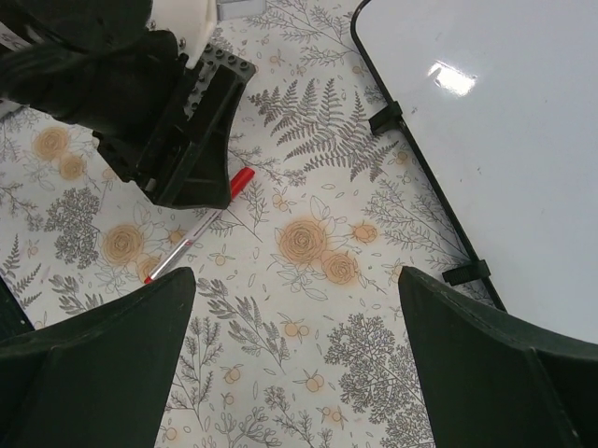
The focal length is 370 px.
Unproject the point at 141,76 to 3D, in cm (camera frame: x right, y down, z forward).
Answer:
(-8.8, -8.5, 20.3)

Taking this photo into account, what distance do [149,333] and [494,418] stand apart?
8.8cm

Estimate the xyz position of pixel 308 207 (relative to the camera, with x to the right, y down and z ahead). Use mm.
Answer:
(9, -19, 341)

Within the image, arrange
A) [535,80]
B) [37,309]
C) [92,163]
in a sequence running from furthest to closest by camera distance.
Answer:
[92,163] > [37,309] > [535,80]

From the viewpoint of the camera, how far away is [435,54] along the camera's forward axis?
305 mm

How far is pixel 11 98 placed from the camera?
17.7cm

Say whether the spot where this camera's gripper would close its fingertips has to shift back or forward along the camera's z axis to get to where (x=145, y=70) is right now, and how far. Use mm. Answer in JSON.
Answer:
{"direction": "forward", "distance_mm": 54}

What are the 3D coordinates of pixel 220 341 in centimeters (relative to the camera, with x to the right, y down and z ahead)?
(-6.8, 9.8, 31.6)

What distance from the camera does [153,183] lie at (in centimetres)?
23.6

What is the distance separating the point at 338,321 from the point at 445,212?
136 mm

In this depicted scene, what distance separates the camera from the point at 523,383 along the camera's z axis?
0.216ft

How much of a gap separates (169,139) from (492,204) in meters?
0.237

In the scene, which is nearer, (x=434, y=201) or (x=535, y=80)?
(x=535, y=80)

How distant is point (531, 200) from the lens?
0.869ft

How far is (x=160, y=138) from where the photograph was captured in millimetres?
223

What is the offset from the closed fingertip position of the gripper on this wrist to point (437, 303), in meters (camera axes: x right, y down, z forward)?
(0.042, 0.003, -0.041)

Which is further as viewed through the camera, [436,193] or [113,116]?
[436,193]

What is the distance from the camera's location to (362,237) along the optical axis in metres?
0.329

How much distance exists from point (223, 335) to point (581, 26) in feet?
1.160

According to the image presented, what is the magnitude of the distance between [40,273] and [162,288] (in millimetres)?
313

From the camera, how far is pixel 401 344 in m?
0.302

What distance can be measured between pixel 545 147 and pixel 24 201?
18.50 inches

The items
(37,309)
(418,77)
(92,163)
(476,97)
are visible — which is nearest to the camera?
(476,97)

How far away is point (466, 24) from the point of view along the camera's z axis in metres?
0.292

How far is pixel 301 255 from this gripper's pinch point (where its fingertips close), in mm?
181

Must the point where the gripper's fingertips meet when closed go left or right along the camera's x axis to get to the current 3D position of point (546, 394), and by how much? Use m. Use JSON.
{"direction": "right", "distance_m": 0.042}

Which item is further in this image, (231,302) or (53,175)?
(53,175)
